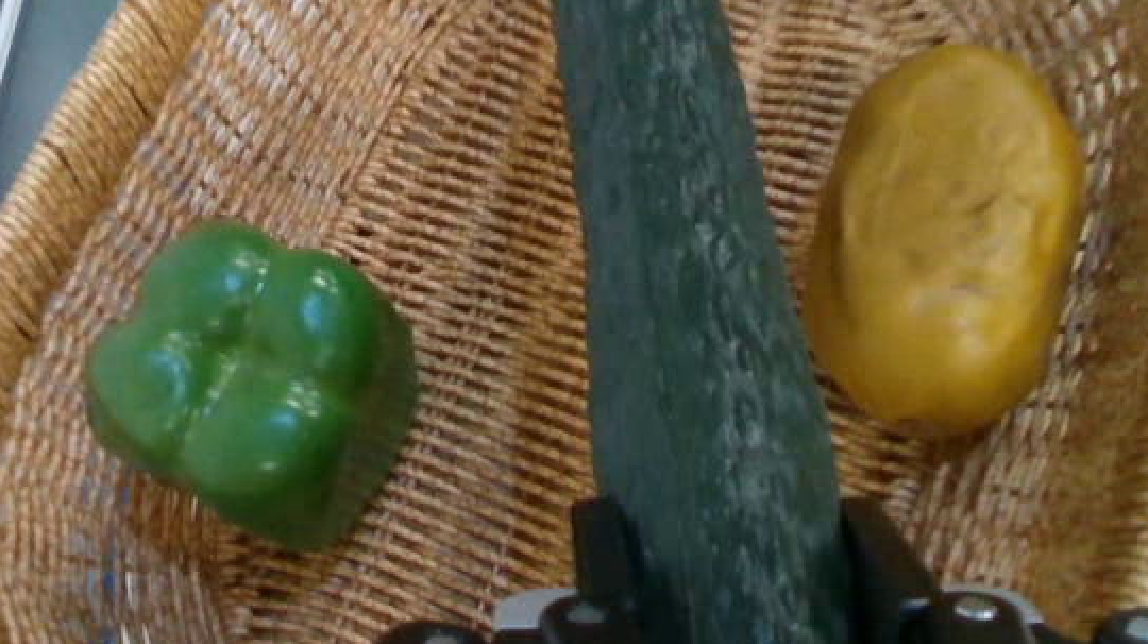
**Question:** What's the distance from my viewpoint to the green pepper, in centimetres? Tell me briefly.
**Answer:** It's about 26.8cm away.

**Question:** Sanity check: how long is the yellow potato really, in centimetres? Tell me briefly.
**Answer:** close to 8.6cm

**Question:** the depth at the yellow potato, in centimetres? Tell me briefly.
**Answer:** 26.8cm from the camera.

